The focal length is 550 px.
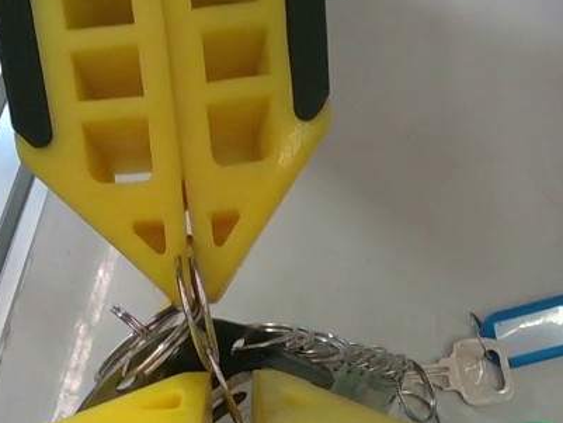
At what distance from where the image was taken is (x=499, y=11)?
30.3 centimetres

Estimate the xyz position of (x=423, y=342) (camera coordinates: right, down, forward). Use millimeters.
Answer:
(55, 51, 225)

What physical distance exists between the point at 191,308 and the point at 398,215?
0.170 meters

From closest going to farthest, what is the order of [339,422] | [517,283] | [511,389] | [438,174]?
[339,422], [511,389], [517,283], [438,174]

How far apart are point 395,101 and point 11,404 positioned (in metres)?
0.218

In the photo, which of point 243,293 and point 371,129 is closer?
point 243,293

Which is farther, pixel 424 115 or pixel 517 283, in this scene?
pixel 424 115

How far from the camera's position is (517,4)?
1.002 ft

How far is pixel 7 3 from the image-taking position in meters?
0.080

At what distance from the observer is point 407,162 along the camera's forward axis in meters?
0.261

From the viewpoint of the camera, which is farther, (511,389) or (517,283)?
(517,283)

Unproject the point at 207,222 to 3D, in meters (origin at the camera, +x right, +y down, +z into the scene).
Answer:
(-0.012, 0.002, 0.090)

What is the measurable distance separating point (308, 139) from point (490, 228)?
178 mm

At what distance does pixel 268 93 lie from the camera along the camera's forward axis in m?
0.089

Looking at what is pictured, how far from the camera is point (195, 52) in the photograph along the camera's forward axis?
0.086 m

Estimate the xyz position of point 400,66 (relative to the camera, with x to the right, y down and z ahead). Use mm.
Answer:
(60, -73, 286)

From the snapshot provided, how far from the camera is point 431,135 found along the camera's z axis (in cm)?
26.8

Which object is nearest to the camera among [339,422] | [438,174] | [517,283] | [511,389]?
[339,422]

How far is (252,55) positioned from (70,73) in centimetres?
3.0

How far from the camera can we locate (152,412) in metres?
0.074

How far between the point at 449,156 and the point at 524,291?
0.068 meters

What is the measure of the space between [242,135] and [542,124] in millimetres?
219

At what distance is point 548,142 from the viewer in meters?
0.267
